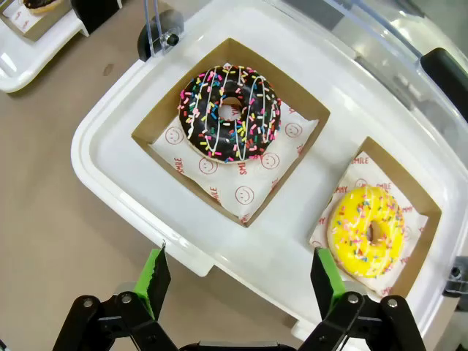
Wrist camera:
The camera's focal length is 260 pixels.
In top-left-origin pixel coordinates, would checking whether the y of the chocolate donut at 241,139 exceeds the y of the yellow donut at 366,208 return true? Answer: no
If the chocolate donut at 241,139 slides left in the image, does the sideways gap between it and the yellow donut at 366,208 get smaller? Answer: no
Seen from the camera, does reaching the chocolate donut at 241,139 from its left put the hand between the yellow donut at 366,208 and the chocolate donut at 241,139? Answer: no
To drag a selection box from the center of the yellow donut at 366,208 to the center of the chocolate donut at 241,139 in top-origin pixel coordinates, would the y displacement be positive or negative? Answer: negative
